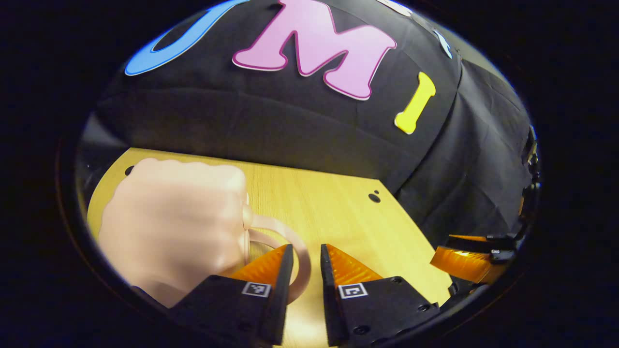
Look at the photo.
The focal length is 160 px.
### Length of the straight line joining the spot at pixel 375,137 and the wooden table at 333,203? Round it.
29 centimeters

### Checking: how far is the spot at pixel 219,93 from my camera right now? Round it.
25 centimeters

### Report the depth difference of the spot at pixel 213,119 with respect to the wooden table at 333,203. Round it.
-16 centimeters

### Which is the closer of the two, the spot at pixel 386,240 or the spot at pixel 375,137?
the spot at pixel 386,240

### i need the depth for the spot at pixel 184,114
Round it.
25 centimeters

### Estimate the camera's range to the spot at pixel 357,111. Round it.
39 centimeters

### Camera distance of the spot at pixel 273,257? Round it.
10 centimeters

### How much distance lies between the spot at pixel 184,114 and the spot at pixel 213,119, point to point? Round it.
9 centimeters

